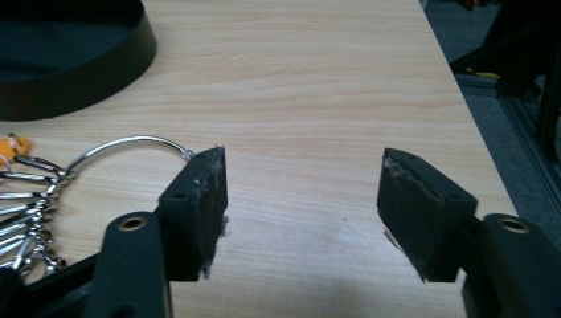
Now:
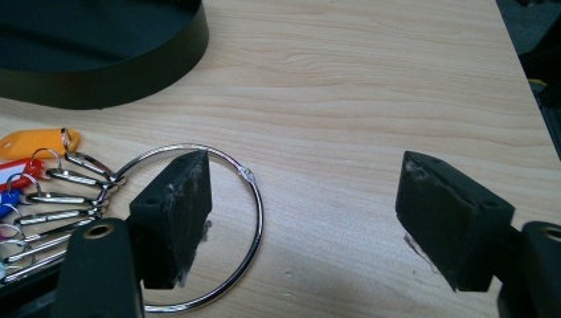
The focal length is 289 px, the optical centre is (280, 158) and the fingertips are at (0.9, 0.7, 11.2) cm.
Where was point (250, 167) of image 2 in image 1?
[194, 150]
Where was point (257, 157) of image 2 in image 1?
[200, 141]
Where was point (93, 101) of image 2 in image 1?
[43, 110]
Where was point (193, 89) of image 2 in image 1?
[142, 92]
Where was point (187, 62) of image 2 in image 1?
[135, 68]
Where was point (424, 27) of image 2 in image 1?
[354, 21]
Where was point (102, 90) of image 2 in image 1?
[52, 99]
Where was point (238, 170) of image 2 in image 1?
[182, 153]
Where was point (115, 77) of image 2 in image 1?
[63, 84]
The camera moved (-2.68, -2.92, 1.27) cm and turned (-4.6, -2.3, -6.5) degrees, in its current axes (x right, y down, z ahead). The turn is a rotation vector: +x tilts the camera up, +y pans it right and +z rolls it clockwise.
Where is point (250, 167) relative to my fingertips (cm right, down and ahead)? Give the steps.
In image 1: (194, 150)
Lens distortion: small
Without the rotation = (194, 150) rotated by (4.6, 2.3, 6.5) degrees = (209, 118)
Shift in y = 118 - 167 = -49 px
Pixels from centre = 118 - 158 = -40 px
Depth = (focal length × move down - pixels from centre × move ahead) / shift = (289 × (-2.92) - (-40) × 1.27) / (-49) = (-843.88 - (-50.8)) / (-49) = -793.08 / (-49) = 16.2 cm
Right of the camera = (x - centre x) × depth / focal length = (250 - 280) × 16.2 / 289 = -1.7 cm
Down from the camera = (y - centre y) × depth / focal length = (167 - 158) × 16.2 / 289 = 0.5 cm
From the fingertips = (right, down, depth) - fingertips = (-1.7, 0.5, 16.2) - (0.9, 0.7, 11.2) = (-2.6, -0.2, 5.0) cm
Between the fingers? no
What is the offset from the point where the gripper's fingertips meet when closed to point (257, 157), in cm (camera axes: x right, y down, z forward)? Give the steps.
In image 1: (200, 141)
Lens distortion: small
Without the rotation = (200, 141) rotated by (4.6, 2.3, 6.5) degrees = (215, 110)
Shift in y = 110 - 157 = -47 px
Pixels from centre = 110 - 158 = -48 px
Depth = (focal length × move down - pixels from centre × move ahead) / shift = (289 × (-2.92) - (-48) × 1.27) / (-47) = (-843.88 - (-60.96)) / (-47) = -782.92 / (-47) = 16.7 cm
Right of the camera = (x - centre x) × depth / focal length = (257 - 280) × 16.7 / 289 = -1.3 cm
Down from the camera = (y - centre y) × depth / focal length = (157 - 158) × 16.7 / 289 = -0.1 cm
From the fingertips = (right, down, depth) - fingertips = (-1.3, -0.1, 16.7) - (0.9, 0.7, 11.2) = (-2.2, -0.8, 5.5) cm
Between the fingers? no
